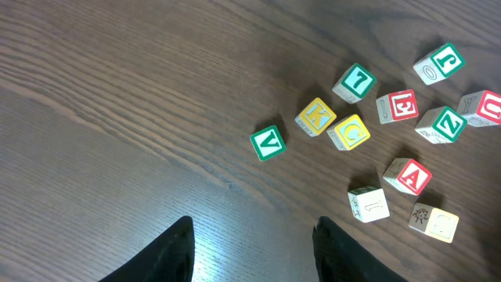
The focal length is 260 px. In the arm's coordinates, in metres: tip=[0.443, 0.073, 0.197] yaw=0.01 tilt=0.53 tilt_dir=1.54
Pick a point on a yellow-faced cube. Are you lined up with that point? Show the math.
Yellow-faced cube: at (348, 133)
Spot straight below the gripper: (246, 183)
Gap right in the image: about 0.108 m
Gap up in the image: about 0.057 m
Image right, in the arm's axes = (cos(yaw), sin(yaw)) = (cos(0.01), sin(0.01)) = (1.000, 0.010)
Image up, in the arm's axes = (-sin(yaw), cos(yaw)) = (-0.010, 1.000)
Move = gap right * image right + gap up * image up = 0.108 * (1.000, 0.010) + 0.057 * (-0.010, 1.000) = (0.107, 0.058) m
New position = tip + move = (0.443, 0.073) + (0.107, 0.058) = (0.550, 0.131) m
Distance to move = sqrt(0.107^2 + 0.058^2) = 0.122 m
Lined up (within 0.02 m)? 0.122 >= 0.02, so no
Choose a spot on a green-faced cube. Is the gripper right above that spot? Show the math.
Green-faced cube: at (441, 125)
Spot straight below the gripper: (246, 183)
Gap right in the image: about 0.209 m
Gap up in the image: about 0.067 m
Image right, in the arm's axes = (cos(yaw), sin(yaw)) = (cos(0.01), sin(0.01)) = (1.000, 0.010)
Image up, in the arm's axes = (-sin(yaw), cos(yaw)) = (-0.010, 1.000)
Move = gap right * image right + gap up * image up = 0.209 * (1.000, 0.010) + 0.067 * (-0.010, 1.000) = (0.208, 0.069) m
New position = tip + move = (0.443, 0.073) + (0.208, 0.069) = (0.651, 0.142) m
Distance to move = sqrt(0.208^2 + 0.069^2) = 0.219 m
Lined up (within 0.02 m)? 0.219 >= 0.02, so no
